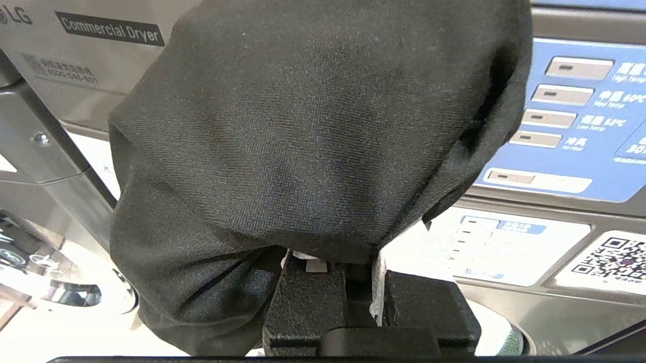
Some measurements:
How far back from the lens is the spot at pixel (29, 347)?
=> Roughly 107.4 centimetres.
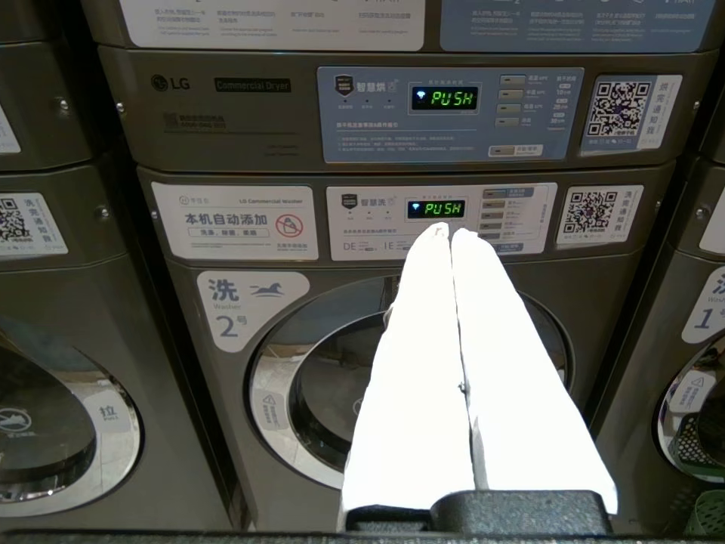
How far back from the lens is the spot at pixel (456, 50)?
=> Roughly 49.3 centimetres.
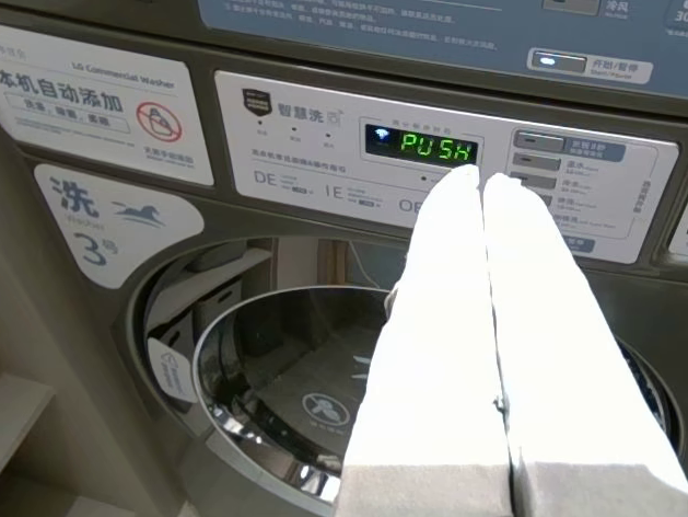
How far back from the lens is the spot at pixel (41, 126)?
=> Roughly 53.3 centimetres.
